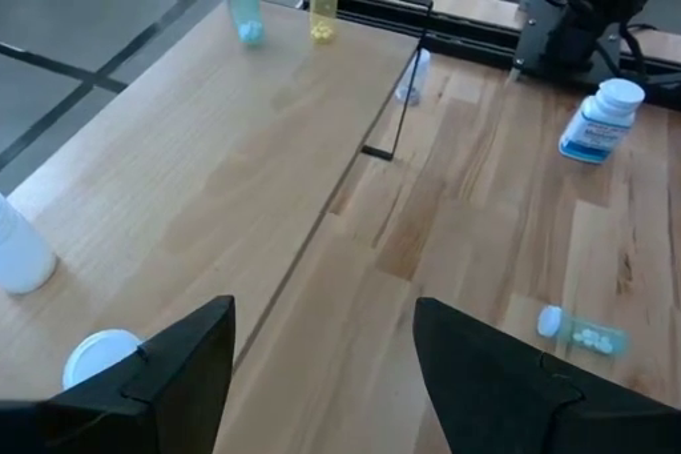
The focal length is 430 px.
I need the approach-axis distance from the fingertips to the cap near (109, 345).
0.043 m.

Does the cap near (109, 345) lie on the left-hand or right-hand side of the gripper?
Left.

